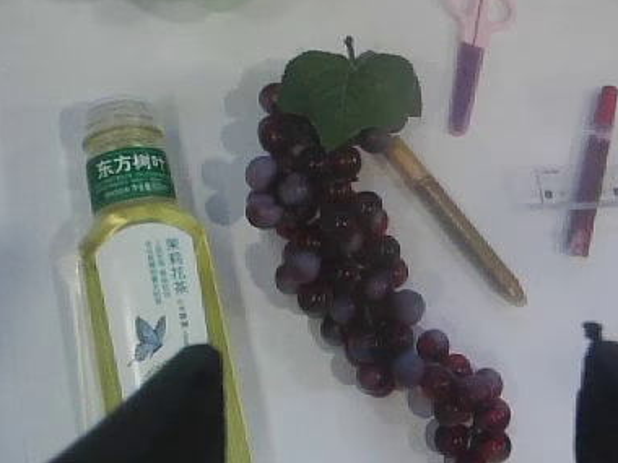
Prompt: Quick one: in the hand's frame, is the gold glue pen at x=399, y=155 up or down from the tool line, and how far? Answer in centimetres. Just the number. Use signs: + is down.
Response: 8.3

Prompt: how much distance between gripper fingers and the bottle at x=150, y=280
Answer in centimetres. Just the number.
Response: 27.5

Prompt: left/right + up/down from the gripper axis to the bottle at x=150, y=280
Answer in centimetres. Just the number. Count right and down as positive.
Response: [-11.4, 9.9]

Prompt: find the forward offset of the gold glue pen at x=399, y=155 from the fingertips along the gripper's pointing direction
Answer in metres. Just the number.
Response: 0.363

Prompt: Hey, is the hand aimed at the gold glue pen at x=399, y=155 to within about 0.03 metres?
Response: nope

